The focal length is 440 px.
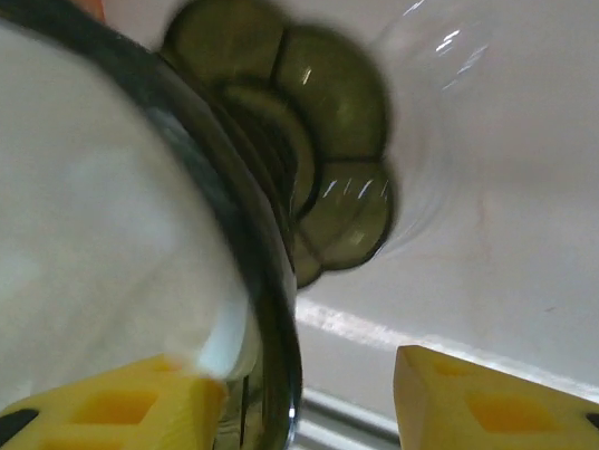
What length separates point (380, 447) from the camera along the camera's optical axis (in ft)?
0.791

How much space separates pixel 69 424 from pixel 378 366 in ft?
0.647

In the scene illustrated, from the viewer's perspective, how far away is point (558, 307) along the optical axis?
0.649ft

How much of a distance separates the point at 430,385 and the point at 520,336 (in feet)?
0.522

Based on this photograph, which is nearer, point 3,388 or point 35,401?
point 35,401

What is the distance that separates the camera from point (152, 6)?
0.933ft

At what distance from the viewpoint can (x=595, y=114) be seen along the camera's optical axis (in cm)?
18.5

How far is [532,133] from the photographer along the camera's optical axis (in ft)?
0.642

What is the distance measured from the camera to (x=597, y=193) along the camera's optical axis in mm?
187

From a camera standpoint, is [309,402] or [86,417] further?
[309,402]

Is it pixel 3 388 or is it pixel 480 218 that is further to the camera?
pixel 480 218

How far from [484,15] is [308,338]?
0.191 meters

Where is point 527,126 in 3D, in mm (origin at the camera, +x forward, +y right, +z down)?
(197, 104, -45)

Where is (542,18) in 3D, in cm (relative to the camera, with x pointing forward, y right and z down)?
(19.0, 10.9, -9.2)

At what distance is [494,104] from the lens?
0.202 m

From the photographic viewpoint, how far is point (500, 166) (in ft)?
0.666

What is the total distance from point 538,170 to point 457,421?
0.168 m

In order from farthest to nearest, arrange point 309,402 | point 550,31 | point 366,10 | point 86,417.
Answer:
point 309,402 > point 366,10 > point 550,31 > point 86,417

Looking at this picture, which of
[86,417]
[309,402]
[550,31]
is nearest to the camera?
[86,417]

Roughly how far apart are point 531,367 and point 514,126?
0.370ft

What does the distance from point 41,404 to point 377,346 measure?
0.192m

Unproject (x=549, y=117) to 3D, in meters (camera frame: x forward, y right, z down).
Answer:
(0.192, 0.112, -0.048)

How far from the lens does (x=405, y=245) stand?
0.226m
